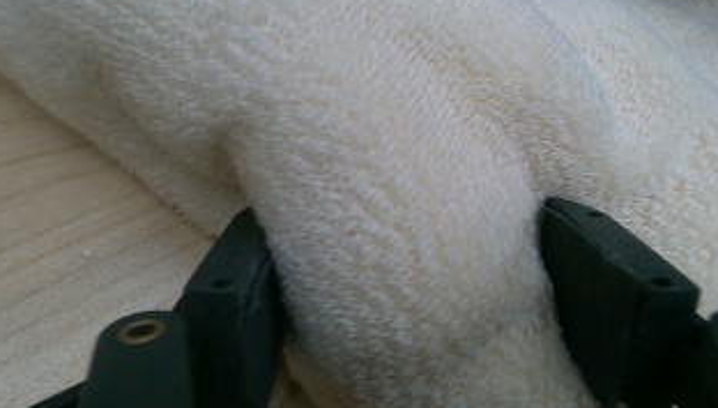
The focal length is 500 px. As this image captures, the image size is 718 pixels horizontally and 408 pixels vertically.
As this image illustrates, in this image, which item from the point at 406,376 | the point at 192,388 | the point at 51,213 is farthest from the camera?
the point at 51,213

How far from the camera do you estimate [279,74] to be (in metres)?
0.080

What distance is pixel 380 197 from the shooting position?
0.077m

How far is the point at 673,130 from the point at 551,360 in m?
0.055

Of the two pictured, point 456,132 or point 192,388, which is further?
point 456,132

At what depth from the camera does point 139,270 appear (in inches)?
3.99

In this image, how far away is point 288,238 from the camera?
3.09 inches

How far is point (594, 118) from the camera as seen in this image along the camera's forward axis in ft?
0.292

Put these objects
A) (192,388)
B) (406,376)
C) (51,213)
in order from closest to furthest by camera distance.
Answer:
(192,388) < (406,376) < (51,213)

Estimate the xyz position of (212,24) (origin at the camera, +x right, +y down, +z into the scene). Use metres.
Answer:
(-0.023, -0.029, 0.081)

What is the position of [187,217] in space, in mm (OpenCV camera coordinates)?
(-33, 3, 97)

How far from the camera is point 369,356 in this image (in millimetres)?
76

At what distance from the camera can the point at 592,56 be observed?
10.1 centimetres

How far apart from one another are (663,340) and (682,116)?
0.055 metres

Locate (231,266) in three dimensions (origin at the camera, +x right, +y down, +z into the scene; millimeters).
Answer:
(-18, 9, 72)

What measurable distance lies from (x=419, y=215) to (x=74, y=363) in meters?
0.068

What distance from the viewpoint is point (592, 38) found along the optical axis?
0.336 feet

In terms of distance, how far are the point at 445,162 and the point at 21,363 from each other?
0.082 metres

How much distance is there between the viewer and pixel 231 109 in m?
0.081

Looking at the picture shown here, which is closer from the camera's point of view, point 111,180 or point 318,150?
point 318,150

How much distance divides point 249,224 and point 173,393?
0.114 ft

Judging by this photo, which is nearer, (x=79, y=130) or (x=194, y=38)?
(x=194, y=38)

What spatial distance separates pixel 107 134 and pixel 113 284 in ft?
0.101
